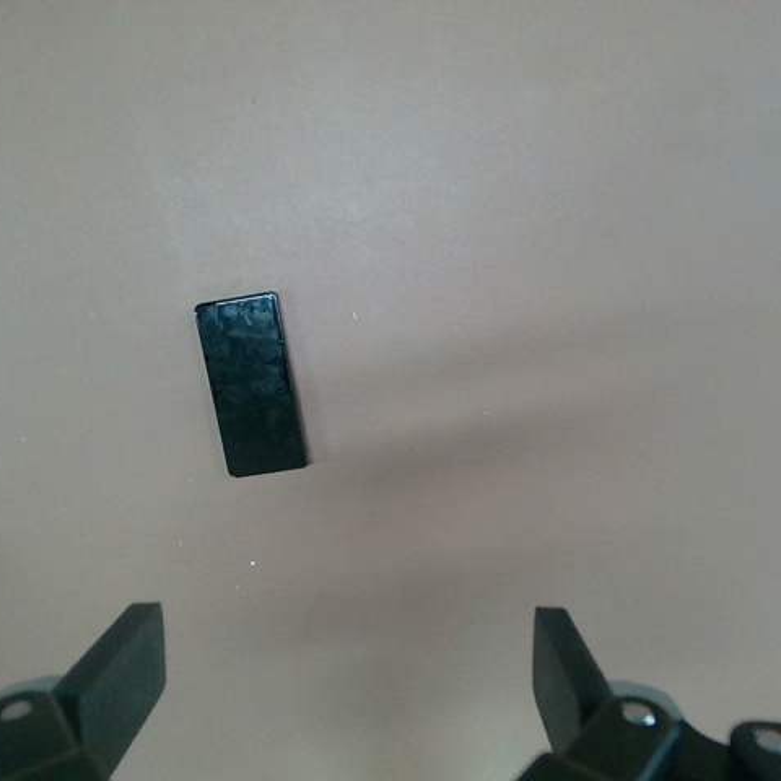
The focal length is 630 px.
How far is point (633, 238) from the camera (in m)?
0.537
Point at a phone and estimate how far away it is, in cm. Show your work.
Pixel: (241, 329)
Edges: (235, 298), (268, 473)
Apparent span = √((268 - 235)² + (473 - 298)²) = 178 px
True span ≈ 15.6 cm
Depth = focal length × true span / apparent span = 630 × 15.6 / 178 = 55.2 cm
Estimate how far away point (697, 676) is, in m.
0.616
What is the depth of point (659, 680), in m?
0.616
